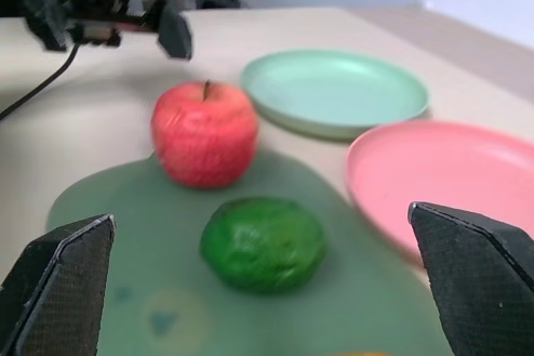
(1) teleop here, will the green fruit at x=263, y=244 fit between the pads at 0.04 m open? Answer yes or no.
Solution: No.
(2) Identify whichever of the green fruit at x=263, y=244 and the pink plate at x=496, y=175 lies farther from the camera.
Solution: pink plate
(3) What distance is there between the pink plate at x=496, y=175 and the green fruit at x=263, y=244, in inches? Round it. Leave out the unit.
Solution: 10
